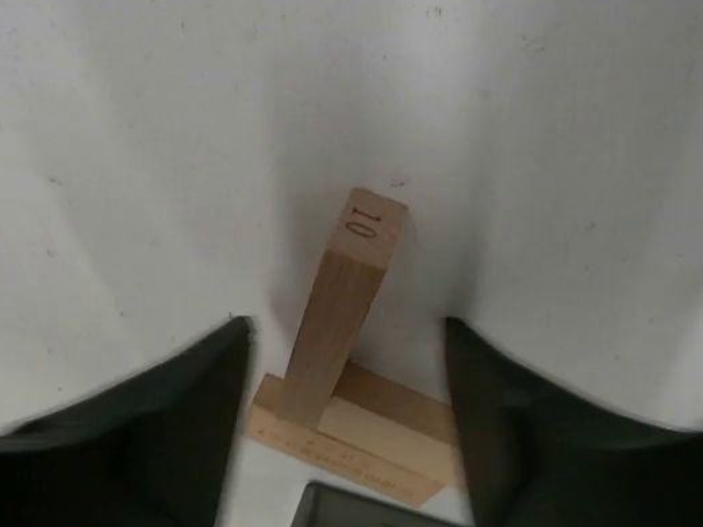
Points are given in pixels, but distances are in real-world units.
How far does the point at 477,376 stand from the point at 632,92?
6.1 centimetres

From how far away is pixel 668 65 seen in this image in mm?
93

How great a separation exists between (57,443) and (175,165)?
0.088m

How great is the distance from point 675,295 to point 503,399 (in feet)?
0.221

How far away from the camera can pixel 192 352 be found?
11.5cm

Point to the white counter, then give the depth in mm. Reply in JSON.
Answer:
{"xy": [133, 142], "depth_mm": 136}

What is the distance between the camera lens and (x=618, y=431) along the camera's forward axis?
6.7cm

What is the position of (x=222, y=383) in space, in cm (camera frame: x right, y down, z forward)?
(-2.9, 2.7, 11.8)

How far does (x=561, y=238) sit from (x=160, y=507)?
0.324ft

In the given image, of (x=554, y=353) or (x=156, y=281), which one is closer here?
(x=554, y=353)

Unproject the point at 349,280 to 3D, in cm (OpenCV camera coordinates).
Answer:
(0.0, 0.4, 11.5)

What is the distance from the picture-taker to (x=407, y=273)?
0.465ft

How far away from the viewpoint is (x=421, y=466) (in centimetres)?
17.8

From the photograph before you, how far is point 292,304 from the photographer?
0.162 meters

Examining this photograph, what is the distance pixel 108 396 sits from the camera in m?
0.090

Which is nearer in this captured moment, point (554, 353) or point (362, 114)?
point (362, 114)

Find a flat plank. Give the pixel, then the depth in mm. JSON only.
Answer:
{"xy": [381, 443], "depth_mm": 175}

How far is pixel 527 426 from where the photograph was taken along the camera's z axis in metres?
0.073

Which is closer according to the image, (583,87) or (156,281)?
(583,87)
